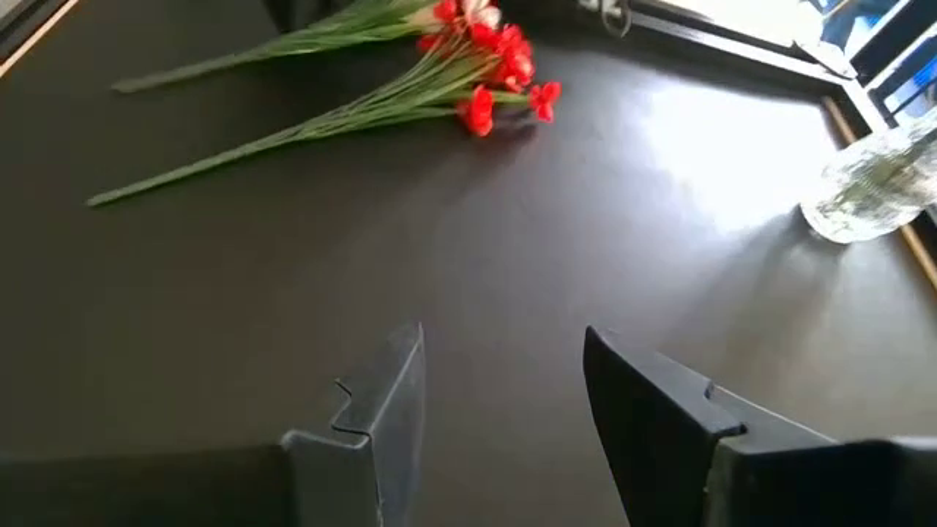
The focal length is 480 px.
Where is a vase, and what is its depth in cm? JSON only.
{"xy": [873, 189], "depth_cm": 36.3}
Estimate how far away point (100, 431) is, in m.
0.194
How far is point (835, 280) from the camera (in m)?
0.375
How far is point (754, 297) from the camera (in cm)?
34.0
